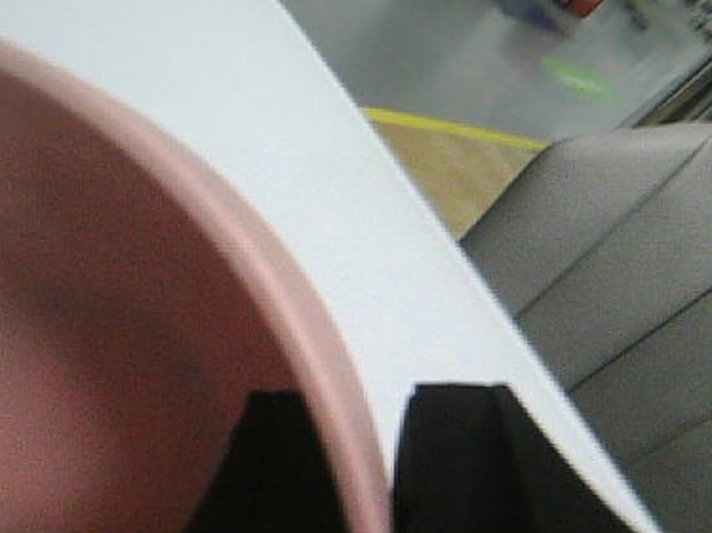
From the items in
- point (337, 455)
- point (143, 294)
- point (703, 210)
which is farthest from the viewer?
point (703, 210)

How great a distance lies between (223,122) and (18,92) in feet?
1.801

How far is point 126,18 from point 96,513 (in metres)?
0.566

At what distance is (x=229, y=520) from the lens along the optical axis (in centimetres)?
9.4

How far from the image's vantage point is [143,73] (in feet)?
2.066

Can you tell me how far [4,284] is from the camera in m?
0.148

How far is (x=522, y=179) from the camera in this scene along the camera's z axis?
3.665ft

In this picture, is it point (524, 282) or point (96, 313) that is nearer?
point (96, 313)

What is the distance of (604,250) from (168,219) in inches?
42.27

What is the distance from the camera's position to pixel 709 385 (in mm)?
1091

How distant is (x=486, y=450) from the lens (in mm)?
106

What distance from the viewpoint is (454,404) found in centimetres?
11.3

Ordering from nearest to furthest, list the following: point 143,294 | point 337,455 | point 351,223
point 337,455, point 143,294, point 351,223

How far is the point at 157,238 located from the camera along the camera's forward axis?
0.440 ft

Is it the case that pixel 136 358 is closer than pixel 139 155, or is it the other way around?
pixel 139 155

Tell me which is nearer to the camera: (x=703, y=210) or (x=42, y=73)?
(x=42, y=73)

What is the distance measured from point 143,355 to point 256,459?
0.053 m

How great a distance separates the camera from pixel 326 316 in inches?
3.94

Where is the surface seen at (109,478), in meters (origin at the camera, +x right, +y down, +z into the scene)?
(-0.040, 0.034, 0.156)

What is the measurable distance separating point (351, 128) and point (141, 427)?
0.640 meters

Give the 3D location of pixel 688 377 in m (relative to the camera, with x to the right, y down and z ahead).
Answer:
(0.387, 0.129, 1.107)

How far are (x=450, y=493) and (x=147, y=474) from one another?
0.070 m

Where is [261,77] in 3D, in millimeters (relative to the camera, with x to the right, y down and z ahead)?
(-75, -150, 736)
